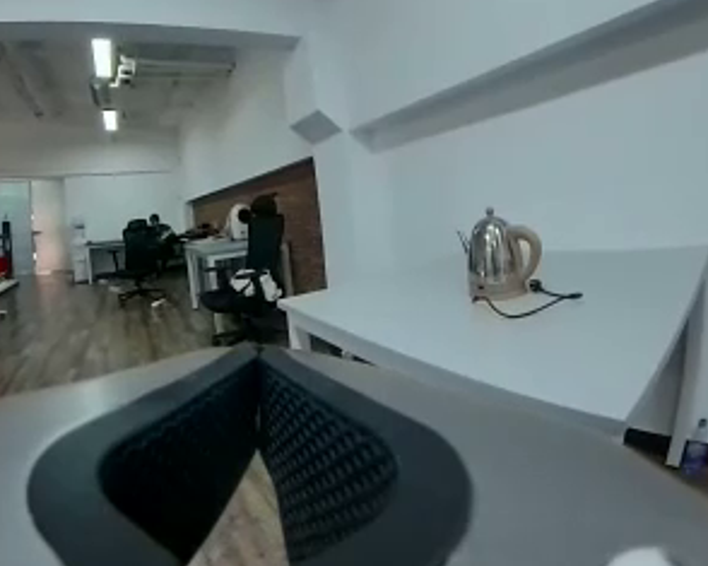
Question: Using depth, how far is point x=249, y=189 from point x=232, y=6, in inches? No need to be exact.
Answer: ~92 in

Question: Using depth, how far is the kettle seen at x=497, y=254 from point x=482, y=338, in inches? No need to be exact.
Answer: ~13 in

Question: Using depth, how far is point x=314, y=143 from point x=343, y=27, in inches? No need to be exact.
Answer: ~31 in

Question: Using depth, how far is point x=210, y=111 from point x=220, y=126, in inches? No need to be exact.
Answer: ~18 in

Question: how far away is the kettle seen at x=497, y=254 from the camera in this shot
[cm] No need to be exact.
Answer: Maybe 100 cm.

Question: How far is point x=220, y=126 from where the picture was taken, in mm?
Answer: It's roughly 3972 mm from the lens.

